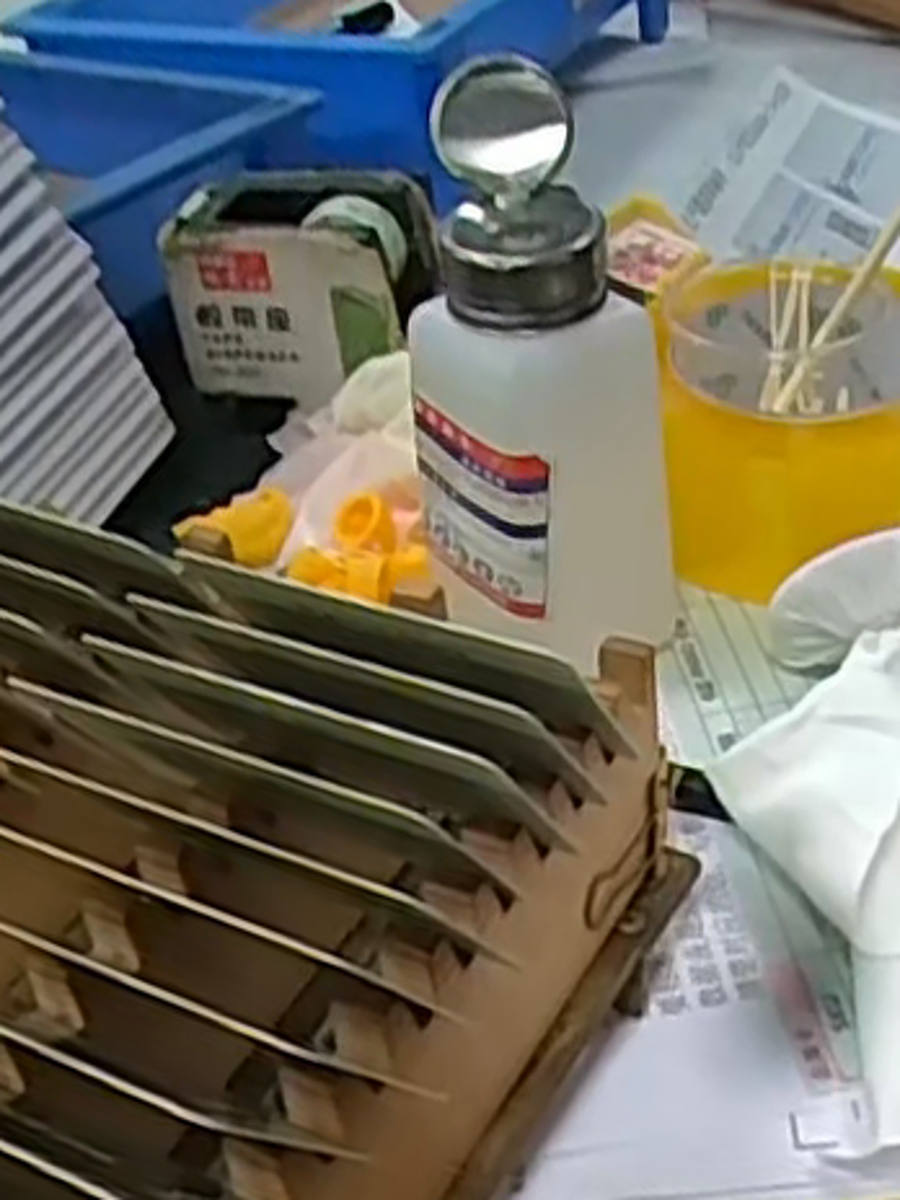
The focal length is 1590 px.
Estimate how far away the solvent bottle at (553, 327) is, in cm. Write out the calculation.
Edges: (510, 54), (557, 655)
Actual size ~ 15.3 cm
Size in pixels = sqrt((557 - 510)**2 + (655 - 54)**2) = 603 px
Depth = focal length * actual size / size in pixels = 1590 * 15.3 / 603 = 40.3 cm
